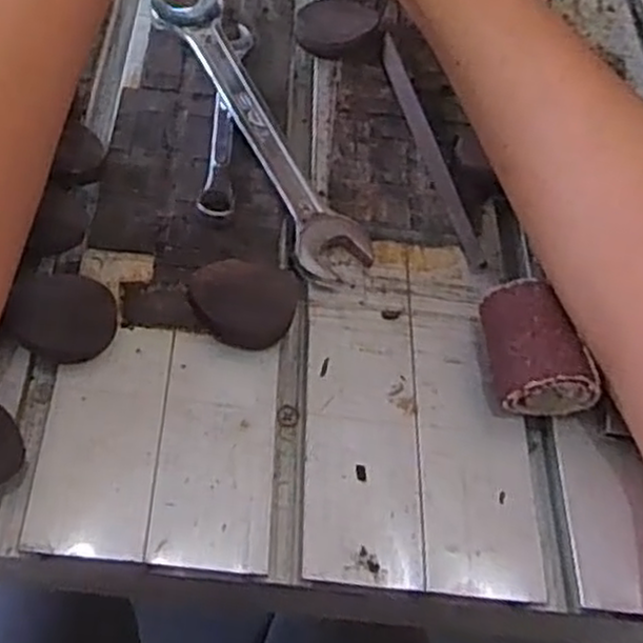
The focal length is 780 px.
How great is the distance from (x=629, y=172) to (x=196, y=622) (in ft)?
2.689

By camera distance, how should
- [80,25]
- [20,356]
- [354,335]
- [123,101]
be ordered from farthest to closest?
1. [123,101]
2. [354,335]
3. [20,356]
4. [80,25]

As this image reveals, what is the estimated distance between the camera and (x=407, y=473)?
308mm

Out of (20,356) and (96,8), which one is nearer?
(96,8)

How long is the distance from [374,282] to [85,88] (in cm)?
17.4

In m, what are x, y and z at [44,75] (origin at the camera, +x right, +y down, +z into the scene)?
(-0.097, -0.086, 0.257)

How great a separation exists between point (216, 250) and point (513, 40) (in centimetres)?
14.9

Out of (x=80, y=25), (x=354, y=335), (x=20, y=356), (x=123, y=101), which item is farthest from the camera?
(x=123, y=101)

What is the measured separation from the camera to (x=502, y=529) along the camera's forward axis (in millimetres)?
303

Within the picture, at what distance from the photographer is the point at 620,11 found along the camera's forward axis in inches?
18.52

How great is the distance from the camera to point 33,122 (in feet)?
0.843

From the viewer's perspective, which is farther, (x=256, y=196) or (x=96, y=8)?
(x=256, y=196)

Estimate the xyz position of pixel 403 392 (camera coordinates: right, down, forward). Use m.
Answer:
(0.032, 0.028, 0.324)

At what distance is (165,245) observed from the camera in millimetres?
336

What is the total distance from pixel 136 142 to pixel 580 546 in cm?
25.4

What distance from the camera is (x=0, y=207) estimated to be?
0.827ft

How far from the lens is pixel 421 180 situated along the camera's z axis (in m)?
0.377

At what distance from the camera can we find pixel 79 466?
11.18 inches

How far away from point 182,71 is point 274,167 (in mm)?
83

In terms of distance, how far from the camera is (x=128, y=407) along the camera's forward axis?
0.982 feet

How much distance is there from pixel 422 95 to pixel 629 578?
0.239 m

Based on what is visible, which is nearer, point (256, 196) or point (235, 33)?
point (256, 196)

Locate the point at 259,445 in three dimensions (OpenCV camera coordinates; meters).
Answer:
(-0.025, 0.047, 0.302)
